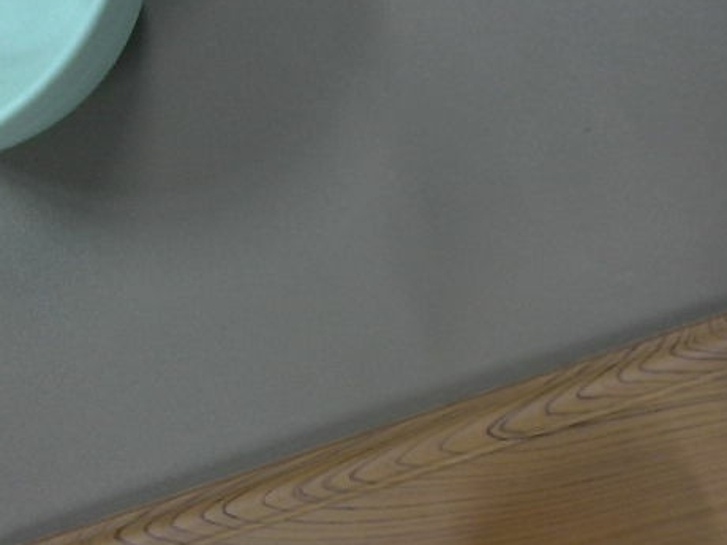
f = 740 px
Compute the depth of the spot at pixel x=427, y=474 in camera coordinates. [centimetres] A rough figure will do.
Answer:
The camera is 19 centimetres from the spot at pixel x=427, y=474.
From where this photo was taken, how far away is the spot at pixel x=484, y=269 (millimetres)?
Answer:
About 204 millimetres from the camera.
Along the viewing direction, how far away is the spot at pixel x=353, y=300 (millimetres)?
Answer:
Close to 208 millimetres.
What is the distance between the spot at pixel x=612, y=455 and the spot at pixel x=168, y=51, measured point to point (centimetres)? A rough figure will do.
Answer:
Around 17 centimetres.
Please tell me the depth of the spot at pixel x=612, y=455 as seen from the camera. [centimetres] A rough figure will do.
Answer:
19 centimetres.
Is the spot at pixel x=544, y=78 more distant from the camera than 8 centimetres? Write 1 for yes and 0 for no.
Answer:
1
